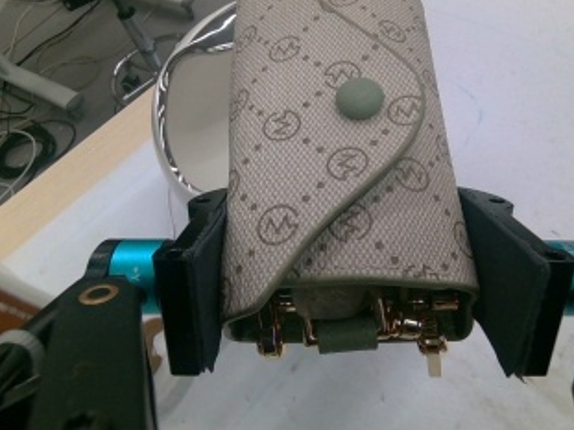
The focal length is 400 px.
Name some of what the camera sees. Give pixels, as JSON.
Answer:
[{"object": "woven grey pouch", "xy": [338, 159]}]

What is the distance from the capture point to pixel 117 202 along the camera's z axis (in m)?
0.302

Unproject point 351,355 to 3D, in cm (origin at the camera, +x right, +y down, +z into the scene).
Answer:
(3.5, 7.5, 21.2)

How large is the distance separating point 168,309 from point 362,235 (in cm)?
3.9

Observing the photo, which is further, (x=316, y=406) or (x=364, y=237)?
(x=316, y=406)

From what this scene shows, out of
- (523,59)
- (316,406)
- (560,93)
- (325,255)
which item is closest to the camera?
(325,255)

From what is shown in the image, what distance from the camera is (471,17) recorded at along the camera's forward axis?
1.079 feet

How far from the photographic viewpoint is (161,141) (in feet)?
0.601

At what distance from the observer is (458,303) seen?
0.272ft

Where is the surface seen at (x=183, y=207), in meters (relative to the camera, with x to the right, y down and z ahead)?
(-0.070, -0.005, 0.279)

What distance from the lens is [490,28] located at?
1.043 ft

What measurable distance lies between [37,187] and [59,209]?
1.86 inches

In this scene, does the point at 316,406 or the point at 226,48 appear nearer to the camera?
the point at 226,48

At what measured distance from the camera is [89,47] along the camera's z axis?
1.564 m

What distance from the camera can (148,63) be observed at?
46.68 inches

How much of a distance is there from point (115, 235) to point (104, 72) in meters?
1.389

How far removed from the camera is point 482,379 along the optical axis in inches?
7.58

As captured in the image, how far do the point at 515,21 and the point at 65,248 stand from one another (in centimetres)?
39.0
